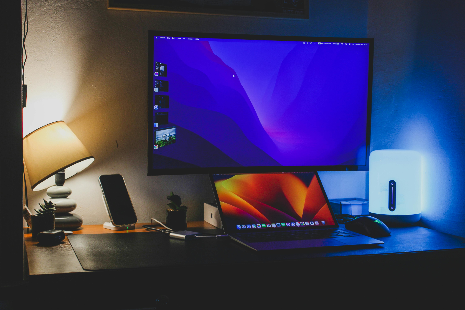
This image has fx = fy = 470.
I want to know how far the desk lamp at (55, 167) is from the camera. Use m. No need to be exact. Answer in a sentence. Along the camera's viewing axis, the desk lamp at (55, 167) is 1.18 meters out.
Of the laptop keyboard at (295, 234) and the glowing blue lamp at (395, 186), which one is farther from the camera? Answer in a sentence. Ranking the glowing blue lamp at (395, 186) and the laptop keyboard at (295, 234) by depth, the farther comes out as the glowing blue lamp.
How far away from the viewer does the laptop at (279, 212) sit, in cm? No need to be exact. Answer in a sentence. In this image, the depth of the laptop at (279, 212) is roughly 120 centimeters.
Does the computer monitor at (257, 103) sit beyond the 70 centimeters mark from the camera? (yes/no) Yes
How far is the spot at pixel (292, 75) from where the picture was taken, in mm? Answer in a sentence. The spot at pixel (292, 75) has a depth from the camera of 1288 millimeters.
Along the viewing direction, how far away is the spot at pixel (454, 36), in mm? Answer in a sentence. In camera coordinates, the spot at pixel (454, 36) has a depth of 1209 millimeters.
